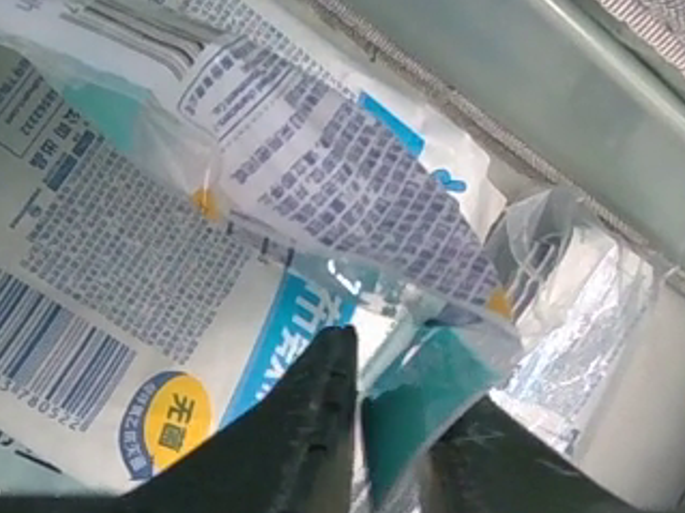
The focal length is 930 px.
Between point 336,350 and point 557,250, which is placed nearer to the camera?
point 336,350

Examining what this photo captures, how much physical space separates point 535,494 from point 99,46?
71 mm

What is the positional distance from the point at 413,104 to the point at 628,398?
11.9cm

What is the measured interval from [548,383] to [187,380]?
0.098 m

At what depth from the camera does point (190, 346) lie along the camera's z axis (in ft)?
0.553

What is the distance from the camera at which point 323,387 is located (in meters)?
0.113

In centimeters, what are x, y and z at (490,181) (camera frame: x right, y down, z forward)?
(3.2, -1.6, 19.9)

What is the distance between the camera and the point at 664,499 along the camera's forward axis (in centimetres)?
27.0

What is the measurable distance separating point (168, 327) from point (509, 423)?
0.083 metres

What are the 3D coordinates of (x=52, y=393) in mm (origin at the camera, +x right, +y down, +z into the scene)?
(-48, 23, 159)

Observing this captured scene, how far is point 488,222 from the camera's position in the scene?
0.202 meters

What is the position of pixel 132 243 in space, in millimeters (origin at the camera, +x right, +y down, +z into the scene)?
(-36, -2, 163)

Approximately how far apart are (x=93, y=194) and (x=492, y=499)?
0.102m

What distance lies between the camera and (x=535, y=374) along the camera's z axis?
0.223 meters

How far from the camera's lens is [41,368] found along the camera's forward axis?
15.8cm

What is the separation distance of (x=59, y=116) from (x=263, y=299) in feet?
0.159

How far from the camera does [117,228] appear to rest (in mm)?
161

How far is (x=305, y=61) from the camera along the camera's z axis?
0.176m

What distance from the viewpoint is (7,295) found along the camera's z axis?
15.5cm
